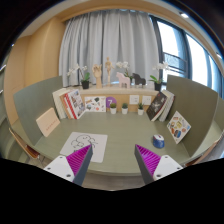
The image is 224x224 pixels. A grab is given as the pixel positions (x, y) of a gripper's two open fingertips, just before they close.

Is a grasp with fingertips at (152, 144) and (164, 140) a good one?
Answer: Yes

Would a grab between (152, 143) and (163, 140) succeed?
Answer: Yes

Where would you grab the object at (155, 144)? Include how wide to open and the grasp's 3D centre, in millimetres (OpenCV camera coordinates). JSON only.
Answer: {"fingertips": [[152, 140], [165, 144]], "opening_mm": 90, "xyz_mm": [278, 183, 447]}

